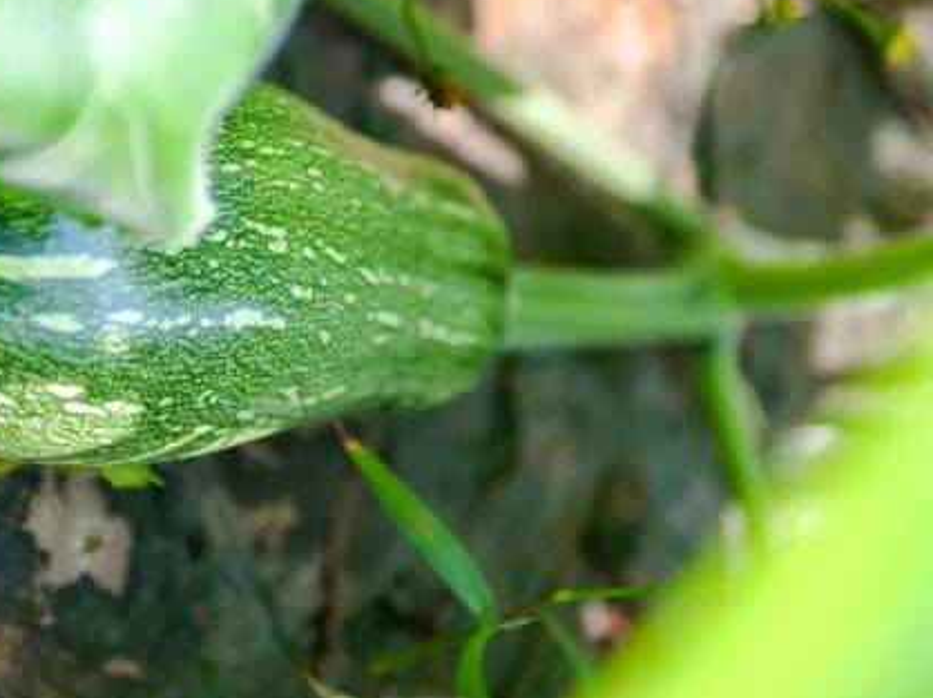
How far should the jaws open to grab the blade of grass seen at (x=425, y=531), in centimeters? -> 0.9 centimeters
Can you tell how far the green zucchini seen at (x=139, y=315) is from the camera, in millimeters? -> 650 millimeters
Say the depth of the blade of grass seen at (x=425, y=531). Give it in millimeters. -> 707 millimeters
